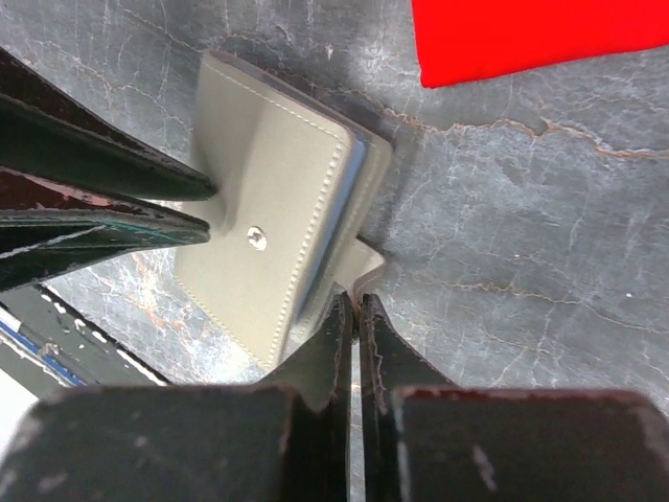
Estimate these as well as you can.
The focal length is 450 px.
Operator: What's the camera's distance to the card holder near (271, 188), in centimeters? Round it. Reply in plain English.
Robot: Close to 16 cm.
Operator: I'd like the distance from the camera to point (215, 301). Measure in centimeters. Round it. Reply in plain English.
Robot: That's 19 cm.
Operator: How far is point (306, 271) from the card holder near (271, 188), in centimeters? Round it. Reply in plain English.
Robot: It's about 3 cm.
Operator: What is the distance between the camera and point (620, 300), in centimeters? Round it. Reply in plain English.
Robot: Roughly 15 cm from the viewpoint.
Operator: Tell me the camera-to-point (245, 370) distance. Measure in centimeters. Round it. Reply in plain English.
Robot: It's about 25 cm away.
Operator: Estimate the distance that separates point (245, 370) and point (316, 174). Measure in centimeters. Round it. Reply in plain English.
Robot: That's roughly 14 cm.
